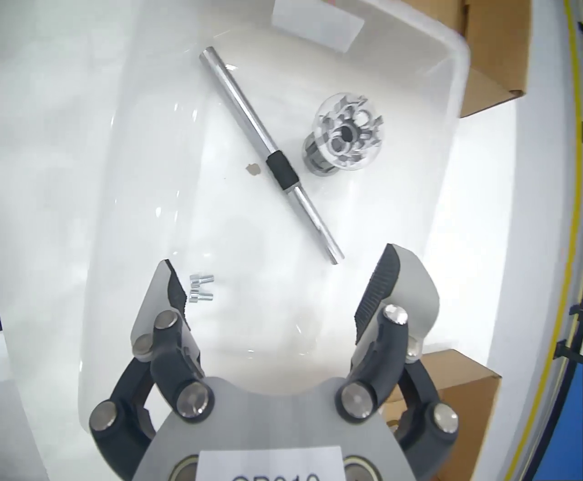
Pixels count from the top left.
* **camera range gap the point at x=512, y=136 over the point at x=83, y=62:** 3.6 inches
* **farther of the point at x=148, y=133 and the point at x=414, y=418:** the point at x=148, y=133
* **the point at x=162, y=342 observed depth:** 2.9 inches
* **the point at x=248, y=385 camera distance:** 8.9 inches
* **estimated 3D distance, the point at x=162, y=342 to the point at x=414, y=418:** 3.4 inches
